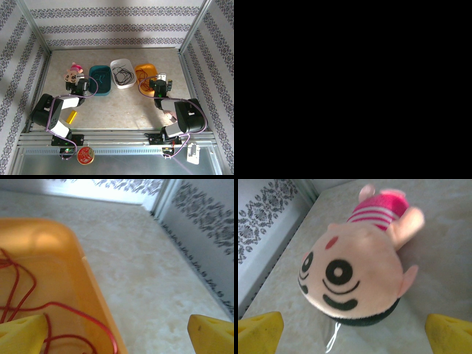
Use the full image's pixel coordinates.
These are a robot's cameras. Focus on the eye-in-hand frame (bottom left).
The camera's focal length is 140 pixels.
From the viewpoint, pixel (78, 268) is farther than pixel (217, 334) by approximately 11.0 cm.
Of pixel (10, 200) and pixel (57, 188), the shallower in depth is pixel (10, 200).
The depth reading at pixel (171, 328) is 20.1 cm.
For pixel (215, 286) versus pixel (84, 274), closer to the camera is pixel (84, 274).
